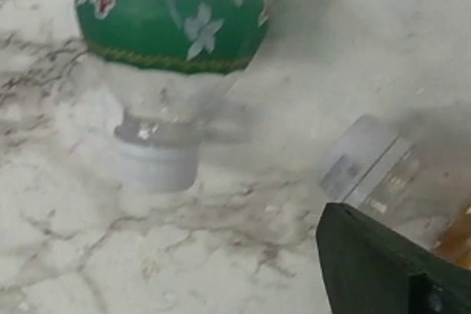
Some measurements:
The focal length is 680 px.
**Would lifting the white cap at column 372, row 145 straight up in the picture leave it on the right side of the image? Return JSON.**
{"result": "yes"}

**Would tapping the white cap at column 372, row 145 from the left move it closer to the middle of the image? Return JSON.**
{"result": "no"}

